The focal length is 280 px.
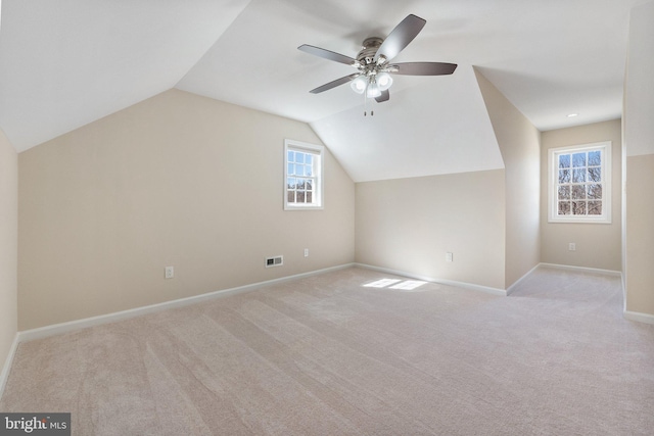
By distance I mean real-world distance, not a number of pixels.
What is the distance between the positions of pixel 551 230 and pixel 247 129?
571 cm

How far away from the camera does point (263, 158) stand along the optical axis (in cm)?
410

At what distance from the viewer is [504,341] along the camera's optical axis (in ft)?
7.96

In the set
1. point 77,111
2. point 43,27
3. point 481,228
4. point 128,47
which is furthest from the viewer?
point 481,228

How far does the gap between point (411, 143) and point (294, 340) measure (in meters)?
3.09

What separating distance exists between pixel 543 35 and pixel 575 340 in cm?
260

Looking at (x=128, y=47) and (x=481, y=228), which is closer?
(x=128, y=47)

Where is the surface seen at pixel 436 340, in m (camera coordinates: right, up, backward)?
(0.95, -1.07, -2.45)

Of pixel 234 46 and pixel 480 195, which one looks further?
pixel 480 195

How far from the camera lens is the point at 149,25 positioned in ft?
5.22

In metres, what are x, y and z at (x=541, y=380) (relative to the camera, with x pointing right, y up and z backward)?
(1.43, -1.08, -1.88)

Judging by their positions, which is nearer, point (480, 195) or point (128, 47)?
point (128, 47)

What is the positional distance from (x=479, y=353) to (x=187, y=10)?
3.11 meters

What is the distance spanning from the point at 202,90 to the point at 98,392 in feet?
9.91

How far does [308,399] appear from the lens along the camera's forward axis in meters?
1.71

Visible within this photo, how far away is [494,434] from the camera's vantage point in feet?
4.69

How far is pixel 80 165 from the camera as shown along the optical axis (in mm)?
2701

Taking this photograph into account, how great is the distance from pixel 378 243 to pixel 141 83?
4.03m

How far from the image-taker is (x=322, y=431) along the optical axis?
146cm

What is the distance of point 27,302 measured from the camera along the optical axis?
2463mm

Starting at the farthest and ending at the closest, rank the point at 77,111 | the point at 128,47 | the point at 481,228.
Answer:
the point at 481,228 → the point at 77,111 → the point at 128,47

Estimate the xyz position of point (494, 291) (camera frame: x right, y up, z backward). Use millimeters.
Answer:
(2221, -978, -3748)

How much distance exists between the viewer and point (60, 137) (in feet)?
8.57
